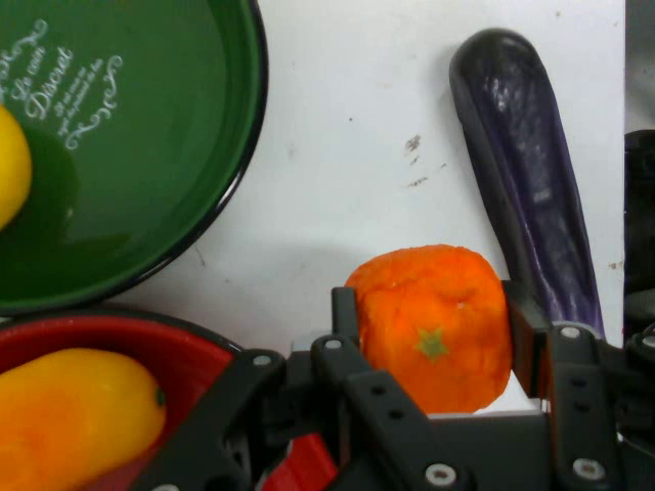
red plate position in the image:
<122, 342>
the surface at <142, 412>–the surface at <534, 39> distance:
26.1 centimeters
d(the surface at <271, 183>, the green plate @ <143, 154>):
6.4 centimeters
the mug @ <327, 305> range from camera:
can't see any mug
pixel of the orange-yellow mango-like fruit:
<71, 414>
